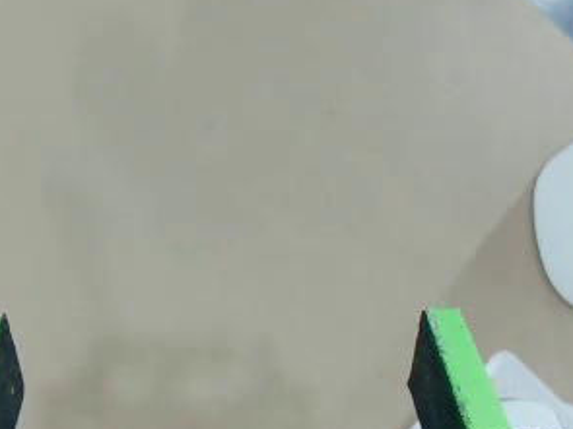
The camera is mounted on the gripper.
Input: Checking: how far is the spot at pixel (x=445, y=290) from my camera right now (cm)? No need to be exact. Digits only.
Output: 48
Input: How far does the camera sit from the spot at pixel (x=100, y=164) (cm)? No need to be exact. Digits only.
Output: 46
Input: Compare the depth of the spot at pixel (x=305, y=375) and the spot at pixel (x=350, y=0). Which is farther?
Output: spot at pixel (x=350, y=0)
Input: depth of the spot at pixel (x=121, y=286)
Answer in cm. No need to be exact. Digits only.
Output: 45
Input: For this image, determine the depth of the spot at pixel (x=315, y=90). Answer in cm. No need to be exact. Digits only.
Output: 50
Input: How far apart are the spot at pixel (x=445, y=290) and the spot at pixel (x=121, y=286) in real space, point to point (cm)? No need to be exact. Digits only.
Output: 22
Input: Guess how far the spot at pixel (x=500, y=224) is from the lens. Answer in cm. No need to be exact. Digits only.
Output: 50
